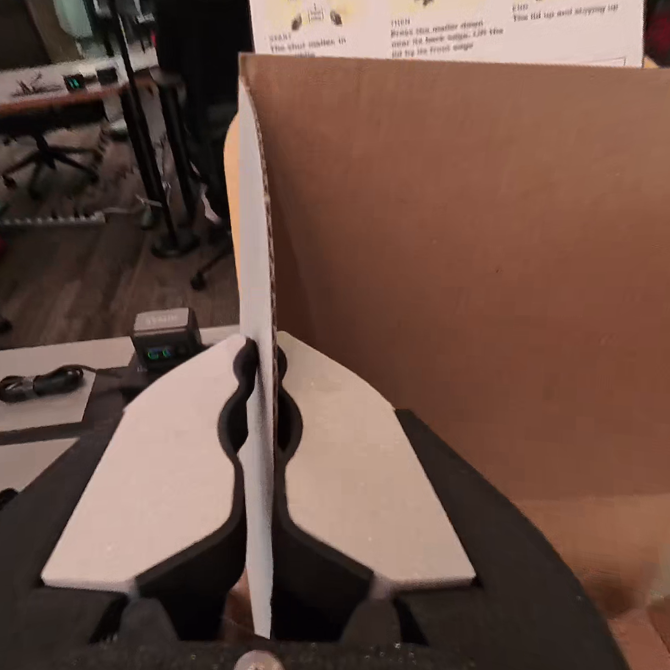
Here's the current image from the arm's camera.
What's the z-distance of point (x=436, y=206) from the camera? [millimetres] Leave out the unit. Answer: 181
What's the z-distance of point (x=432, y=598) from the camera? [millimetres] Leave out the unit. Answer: 61
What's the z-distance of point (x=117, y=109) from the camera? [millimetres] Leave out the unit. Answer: 3875
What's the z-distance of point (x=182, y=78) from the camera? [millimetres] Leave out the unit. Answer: 1412
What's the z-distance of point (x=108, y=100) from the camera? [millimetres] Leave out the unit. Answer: 4054
